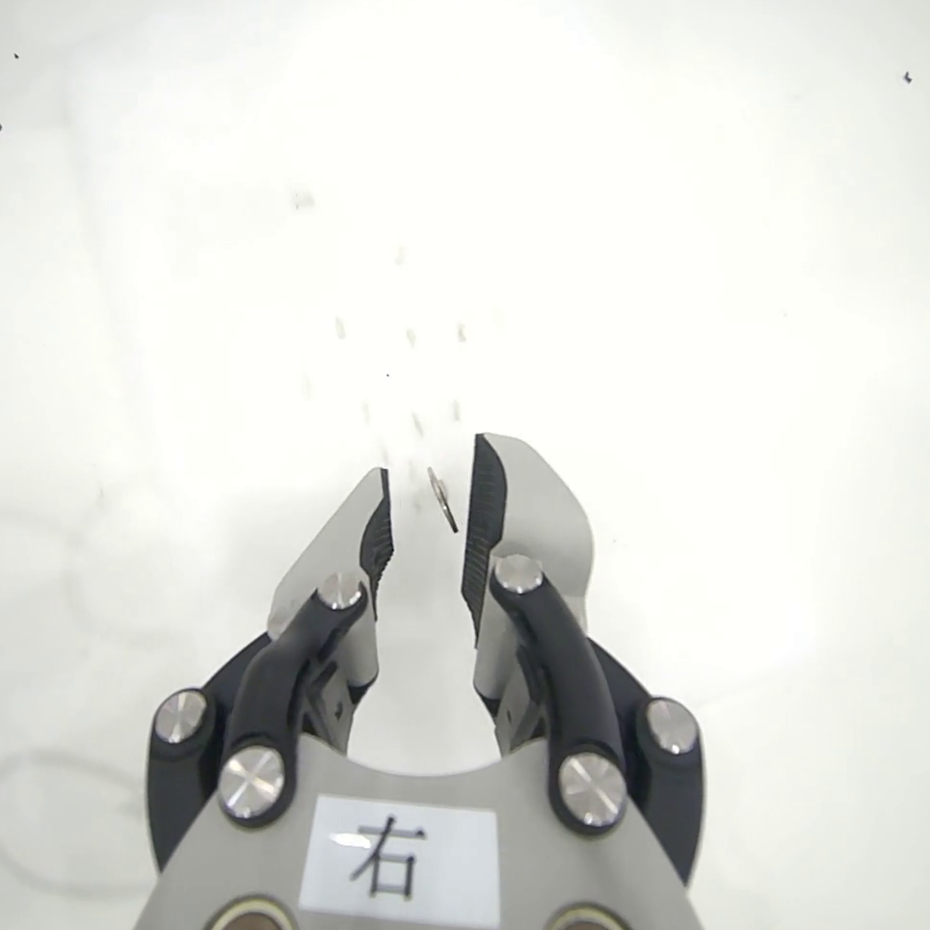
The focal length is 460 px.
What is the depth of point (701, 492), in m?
0.148
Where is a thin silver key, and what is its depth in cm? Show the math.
Position in the image: (440, 498)
Opposite edges: (430, 466), (456, 533)
Span in pixels = sqrt((456 - 430)**2 + (533 - 466)**2) = 72 px
Physical span ~ 2.3 cm
Distance from the camera = focal length * physical span / span in pixels = 460 * 2.3 / 72 = 14.7 cm
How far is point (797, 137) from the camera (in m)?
0.154
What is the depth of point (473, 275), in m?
0.156
